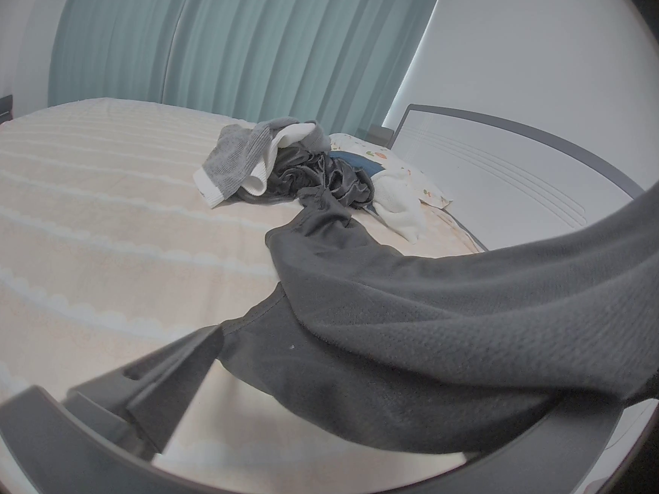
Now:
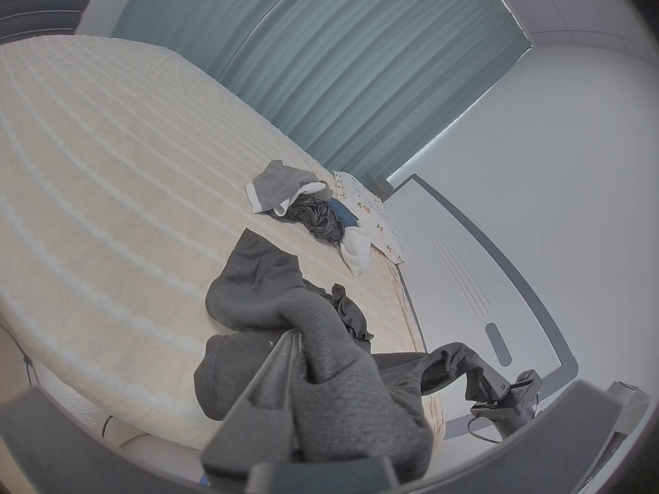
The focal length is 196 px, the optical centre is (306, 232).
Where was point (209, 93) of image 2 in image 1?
[144, 111]
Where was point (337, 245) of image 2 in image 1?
[369, 208]
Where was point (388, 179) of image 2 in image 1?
[384, 125]
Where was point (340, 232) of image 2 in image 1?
[367, 186]
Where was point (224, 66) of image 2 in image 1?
[161, 87]
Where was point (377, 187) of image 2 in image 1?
[376, 137]
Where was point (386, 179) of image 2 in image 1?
[382, 126]
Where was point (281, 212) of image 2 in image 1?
[259, 187]
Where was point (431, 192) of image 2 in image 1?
[441, 112]
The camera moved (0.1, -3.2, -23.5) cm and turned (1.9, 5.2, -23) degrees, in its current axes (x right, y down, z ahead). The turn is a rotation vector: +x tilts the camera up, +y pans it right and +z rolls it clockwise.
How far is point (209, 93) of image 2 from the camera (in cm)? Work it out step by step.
Match in image 1: (144, 111)
Lens distortion: too large to triangulate
Depth by eye ≈ 80.5 cm
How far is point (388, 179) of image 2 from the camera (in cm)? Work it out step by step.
Match in image 1: (384, 125)
Lens distortion: too large to triangulate
Depth by eye ≈ 170.2 cm
